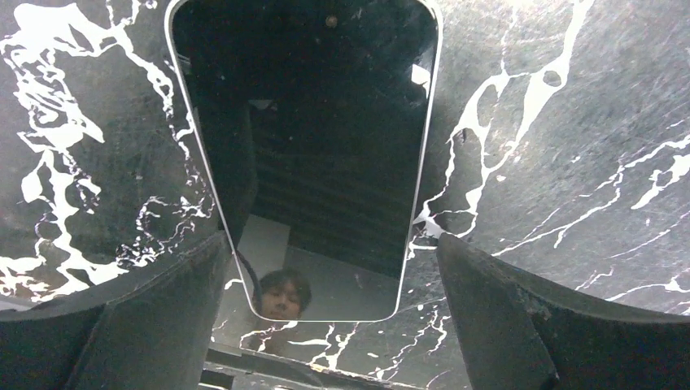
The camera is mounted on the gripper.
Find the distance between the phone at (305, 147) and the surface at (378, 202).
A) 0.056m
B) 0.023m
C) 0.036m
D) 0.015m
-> C) 0.036m
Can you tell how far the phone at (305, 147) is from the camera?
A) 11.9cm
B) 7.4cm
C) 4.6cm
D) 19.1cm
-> A) 11.9cm
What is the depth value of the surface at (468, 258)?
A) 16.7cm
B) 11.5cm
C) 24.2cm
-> B) 11.5cm
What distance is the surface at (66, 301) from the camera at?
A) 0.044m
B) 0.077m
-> B) 0.077m
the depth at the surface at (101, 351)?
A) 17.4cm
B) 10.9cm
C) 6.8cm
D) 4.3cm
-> C) 6.8cm
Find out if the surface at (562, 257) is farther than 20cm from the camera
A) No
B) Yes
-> A) No
